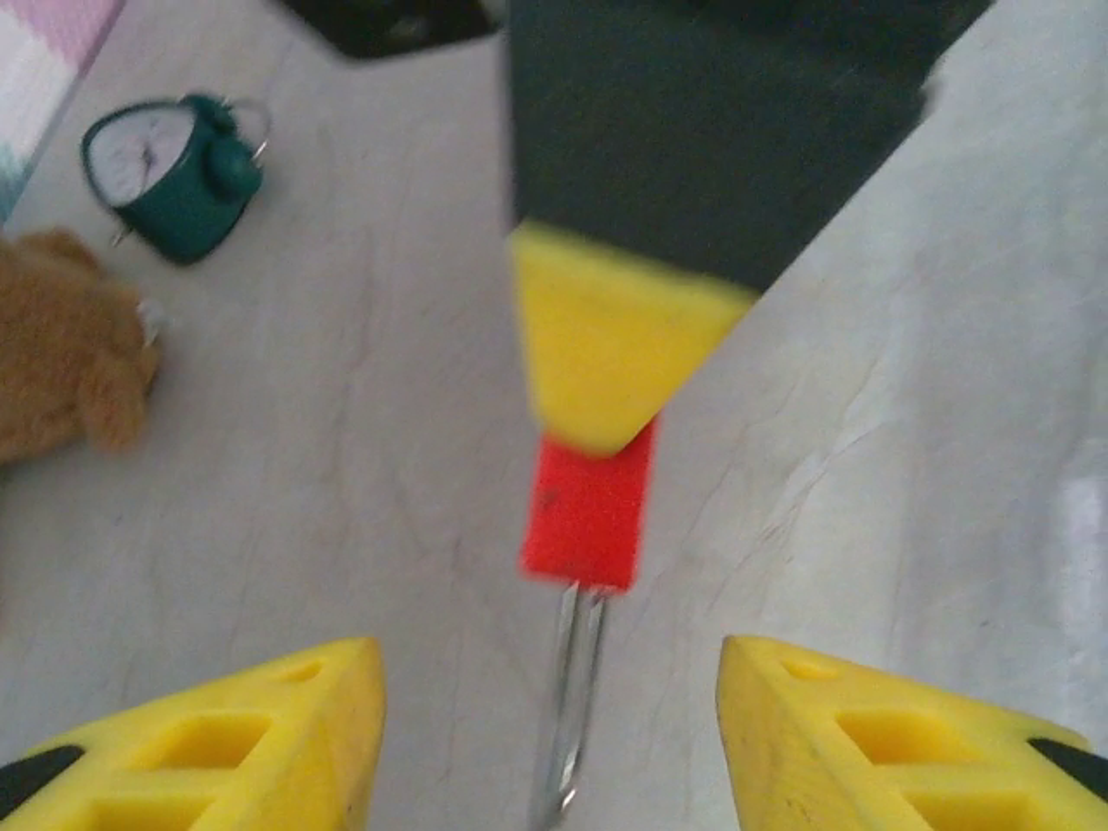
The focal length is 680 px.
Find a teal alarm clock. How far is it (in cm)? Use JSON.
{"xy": [170, 165], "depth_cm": 38.4}
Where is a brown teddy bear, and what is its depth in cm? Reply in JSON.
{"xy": [78, 333], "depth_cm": 33.6}
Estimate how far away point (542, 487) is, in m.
0.12
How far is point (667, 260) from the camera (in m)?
0.09
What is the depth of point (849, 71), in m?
0.08
